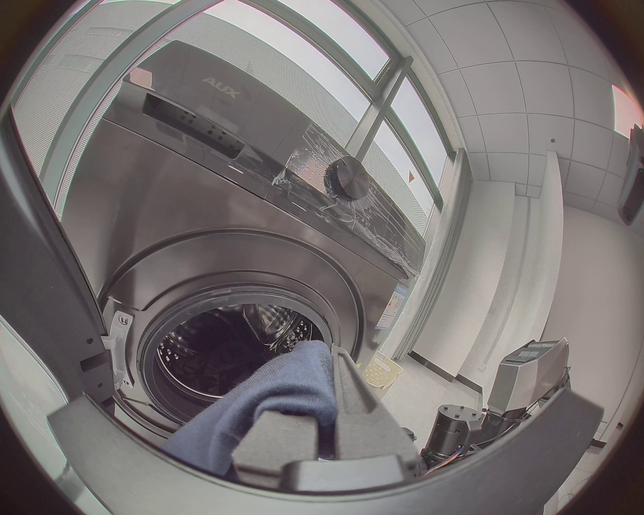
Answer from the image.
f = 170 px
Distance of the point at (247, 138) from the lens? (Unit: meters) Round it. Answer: Somewhere near 0.14 metres.
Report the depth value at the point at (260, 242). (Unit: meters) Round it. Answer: The point at (260, 242) sits about 0.19 metres away.
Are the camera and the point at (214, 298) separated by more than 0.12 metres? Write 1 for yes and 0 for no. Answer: 1
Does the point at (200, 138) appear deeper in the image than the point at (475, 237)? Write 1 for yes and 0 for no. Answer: 0
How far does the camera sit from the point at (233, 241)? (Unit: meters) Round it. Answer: Depth: 0.17 metres.
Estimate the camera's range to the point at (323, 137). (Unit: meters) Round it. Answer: Close to 0.19 metres.
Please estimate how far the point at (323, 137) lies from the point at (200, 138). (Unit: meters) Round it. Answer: That's roughly 0.14 metres.
